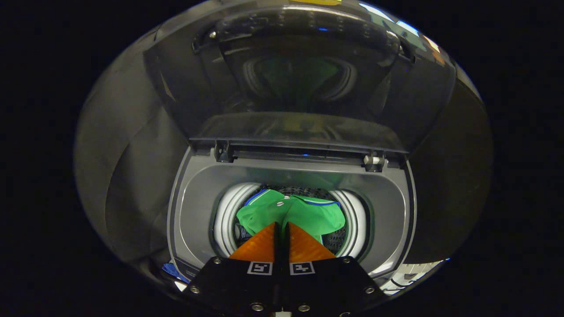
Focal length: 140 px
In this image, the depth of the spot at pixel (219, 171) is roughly 0.207 metres.
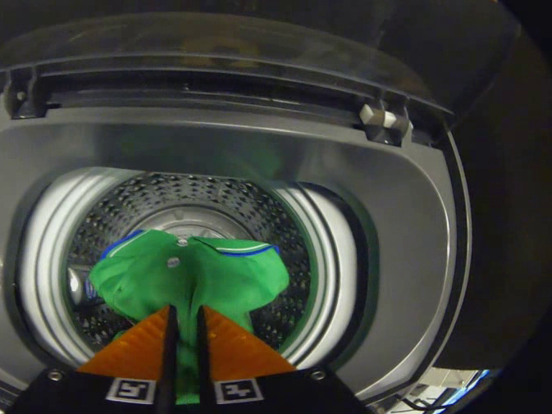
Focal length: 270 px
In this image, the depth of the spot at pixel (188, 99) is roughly 0.130 metres.
